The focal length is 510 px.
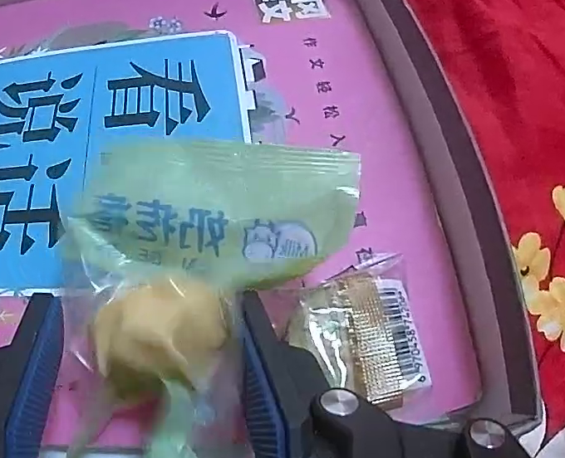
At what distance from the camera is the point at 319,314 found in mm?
120

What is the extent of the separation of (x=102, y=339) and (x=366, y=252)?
0.084 meters

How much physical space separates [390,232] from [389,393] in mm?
59

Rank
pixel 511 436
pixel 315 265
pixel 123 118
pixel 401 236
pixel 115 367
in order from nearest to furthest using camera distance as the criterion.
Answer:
pixel 511 436, pixel 115 367, pixel 315 265, pixel 401 236, pixel 123 118

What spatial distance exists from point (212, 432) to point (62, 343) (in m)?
0.040

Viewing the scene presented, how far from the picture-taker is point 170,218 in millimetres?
117

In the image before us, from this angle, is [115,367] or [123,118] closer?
[115,367]

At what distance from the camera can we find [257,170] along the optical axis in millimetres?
127

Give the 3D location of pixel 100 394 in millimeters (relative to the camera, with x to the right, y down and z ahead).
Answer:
(-41, 40, 112)

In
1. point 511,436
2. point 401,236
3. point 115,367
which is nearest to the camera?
point 511,436

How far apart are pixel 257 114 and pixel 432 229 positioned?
2.90 inches

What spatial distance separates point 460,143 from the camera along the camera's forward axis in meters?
0.146

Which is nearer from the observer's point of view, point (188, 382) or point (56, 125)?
point (188, 382)

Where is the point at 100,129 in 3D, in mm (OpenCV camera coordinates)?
(-66, -36, 175)

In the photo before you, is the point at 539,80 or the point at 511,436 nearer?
the point at 511,436

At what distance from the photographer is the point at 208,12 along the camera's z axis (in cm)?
20.9

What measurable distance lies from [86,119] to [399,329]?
0.133m

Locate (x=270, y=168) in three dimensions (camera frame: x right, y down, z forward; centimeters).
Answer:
(-0.3, -1.5, 12.8)

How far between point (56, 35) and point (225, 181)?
0.138 meters

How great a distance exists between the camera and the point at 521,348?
0.377 ft

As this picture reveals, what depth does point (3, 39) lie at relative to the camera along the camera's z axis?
0.202 metres

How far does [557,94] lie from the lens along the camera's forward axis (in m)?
0.185

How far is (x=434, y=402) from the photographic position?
131mm
